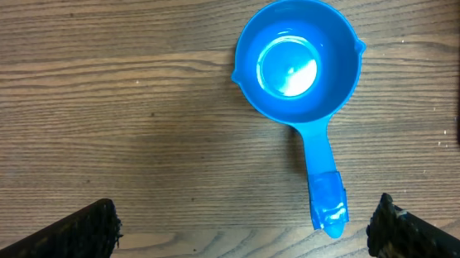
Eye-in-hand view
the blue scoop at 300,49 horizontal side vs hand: right
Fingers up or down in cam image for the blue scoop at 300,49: up
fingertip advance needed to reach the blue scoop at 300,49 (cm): 16
